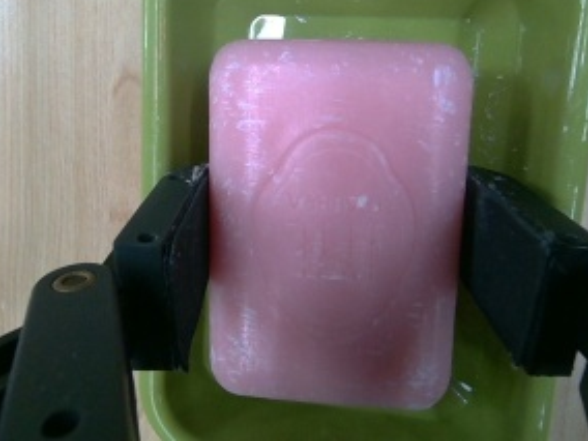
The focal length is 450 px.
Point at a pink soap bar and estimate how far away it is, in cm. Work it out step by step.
Location: (340, 114)
Opposite edges: (328, 403), (342, 41)
Size in the image = sqrt((342 - 328)^2 + (403 - 41)^2) = 362 px
Actual size: about 6.4 cm
Depth = focal length * actual size / size in the image = 450 * 6.4 / 362 = 8.0 cm
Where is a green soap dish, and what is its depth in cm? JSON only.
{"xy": [508, 1], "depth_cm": 9.7}
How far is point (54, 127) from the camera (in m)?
0.14
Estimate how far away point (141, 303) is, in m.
0.07
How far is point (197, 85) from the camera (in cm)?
10.4
